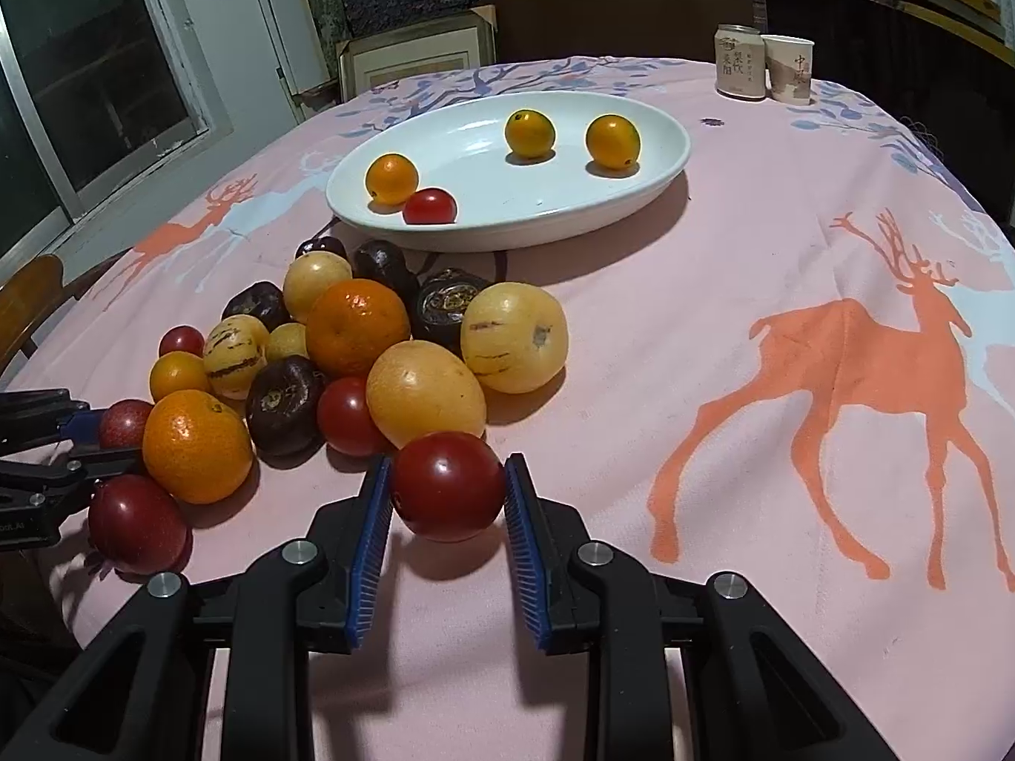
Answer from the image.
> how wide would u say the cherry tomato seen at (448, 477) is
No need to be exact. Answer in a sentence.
The width of the cherry tomato seen at (448, 477) is 0.03 m.
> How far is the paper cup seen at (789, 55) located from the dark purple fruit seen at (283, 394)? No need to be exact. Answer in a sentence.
The distance of the paper cup seen at (789, 55) from the dark purple fruit seen at (283, 394) is about 0.61 m.
